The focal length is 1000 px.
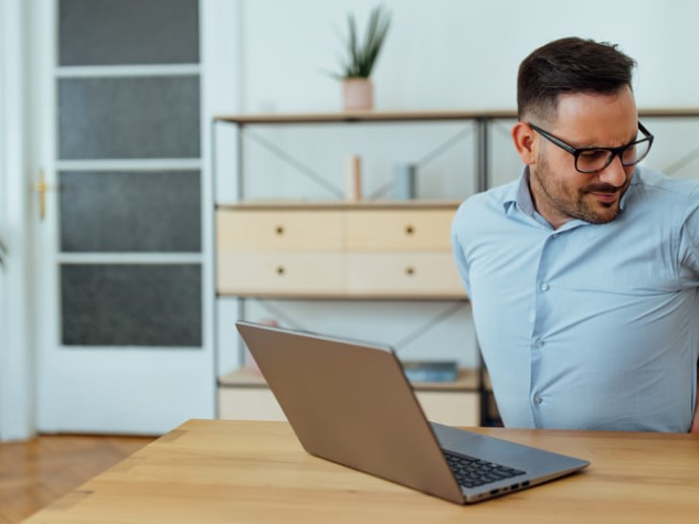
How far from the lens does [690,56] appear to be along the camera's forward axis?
396cm

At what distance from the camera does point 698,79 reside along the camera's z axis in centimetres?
395

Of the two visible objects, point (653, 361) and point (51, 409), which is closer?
point (653, 361)

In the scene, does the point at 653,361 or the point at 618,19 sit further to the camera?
the point at 618,19

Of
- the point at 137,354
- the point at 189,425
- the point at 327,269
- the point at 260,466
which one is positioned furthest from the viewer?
the point at 137,354

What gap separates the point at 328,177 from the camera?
431 cm

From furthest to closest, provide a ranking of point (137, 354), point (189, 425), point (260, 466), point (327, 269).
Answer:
point (137, 354)
point (327, 269)
point (189, 425)
point (260, 466)

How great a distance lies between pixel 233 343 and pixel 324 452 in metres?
3.13

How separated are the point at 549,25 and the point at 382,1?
707 mm

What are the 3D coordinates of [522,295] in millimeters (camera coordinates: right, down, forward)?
(308, 59, 1762)

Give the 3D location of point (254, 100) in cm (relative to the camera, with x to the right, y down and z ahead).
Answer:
(-41, -70, 437)

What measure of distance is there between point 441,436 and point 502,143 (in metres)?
2.81

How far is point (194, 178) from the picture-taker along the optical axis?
4.51m

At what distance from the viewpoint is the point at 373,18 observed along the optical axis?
3.98m

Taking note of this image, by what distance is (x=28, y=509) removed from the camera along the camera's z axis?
348 centimetres

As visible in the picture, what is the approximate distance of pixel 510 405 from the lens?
179cm

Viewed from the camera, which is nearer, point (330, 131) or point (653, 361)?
point (653, 361)

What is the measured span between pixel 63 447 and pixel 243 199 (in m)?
1.33

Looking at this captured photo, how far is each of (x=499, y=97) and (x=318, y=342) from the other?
3093mm

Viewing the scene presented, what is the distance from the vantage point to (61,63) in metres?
4.62

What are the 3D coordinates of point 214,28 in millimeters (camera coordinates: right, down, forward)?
(-588, -1024, 4412)

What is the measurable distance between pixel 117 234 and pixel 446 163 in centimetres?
154

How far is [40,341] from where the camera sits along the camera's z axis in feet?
15.4
